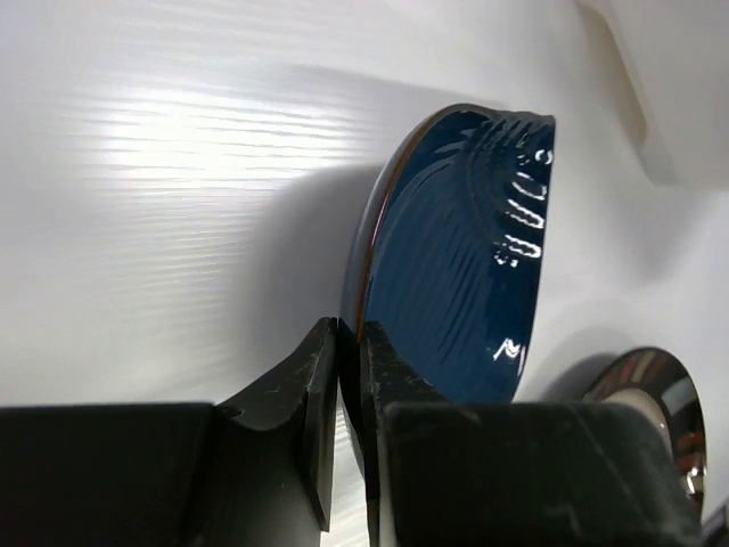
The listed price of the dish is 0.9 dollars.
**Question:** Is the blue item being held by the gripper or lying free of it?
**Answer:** The blue item is held between the gripper's dark fingers.

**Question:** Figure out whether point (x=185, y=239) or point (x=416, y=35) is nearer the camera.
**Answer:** point (x=185, y=239)

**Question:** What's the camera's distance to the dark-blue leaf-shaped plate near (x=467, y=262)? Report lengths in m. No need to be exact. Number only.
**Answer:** 0.20

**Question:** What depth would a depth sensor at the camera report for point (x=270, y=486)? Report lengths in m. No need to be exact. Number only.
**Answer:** 0.06

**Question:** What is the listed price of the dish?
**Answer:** The listed price of the dish is 0.9 dollars.

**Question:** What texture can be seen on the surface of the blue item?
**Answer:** It has a glossy surface with curved ridges near one end.

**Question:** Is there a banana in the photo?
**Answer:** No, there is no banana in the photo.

